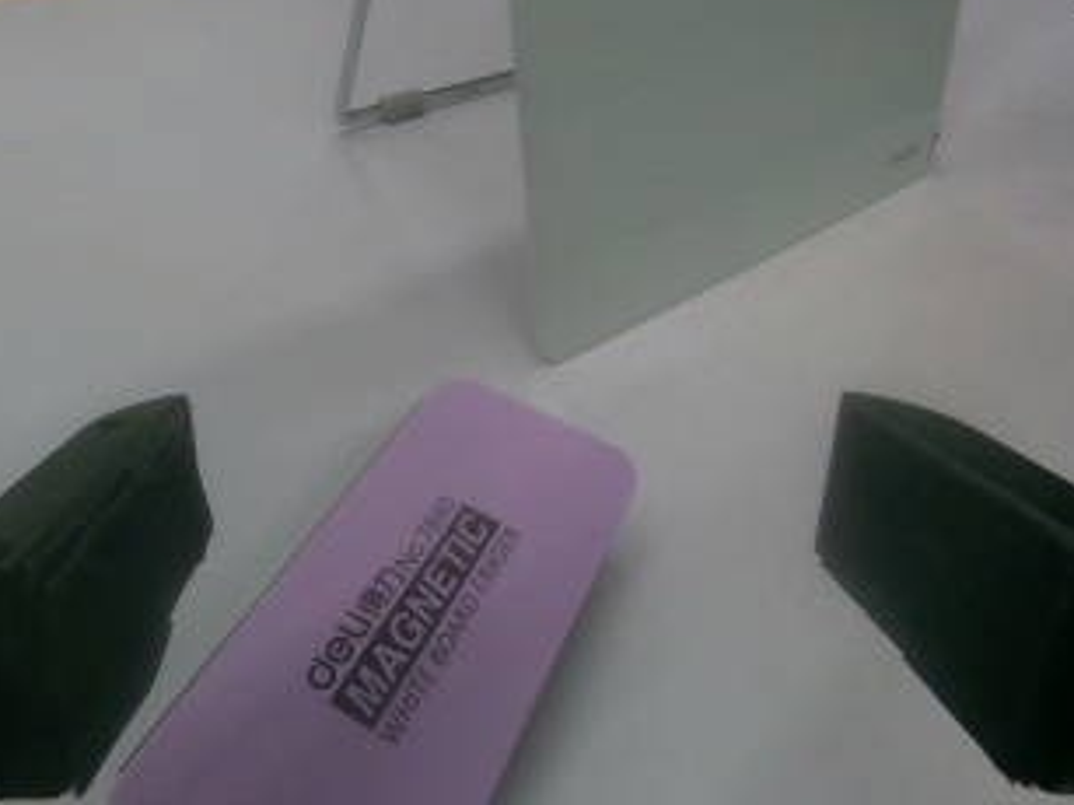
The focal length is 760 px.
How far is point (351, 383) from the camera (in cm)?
20.7
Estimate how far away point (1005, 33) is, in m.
0.431
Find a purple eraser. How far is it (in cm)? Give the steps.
Pixel: (358, 705)
Edges: (291, 565), (512, 743)
Size in pixels = sqrt((512 - 291)**2 + (743 - 565)**2) = 284 px
Actual size ~ 4.9 cm
Distance = focal length * actual size / size in pixels = 760 * 4.9 / 284 = 13.1 cm
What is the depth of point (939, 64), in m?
0.288
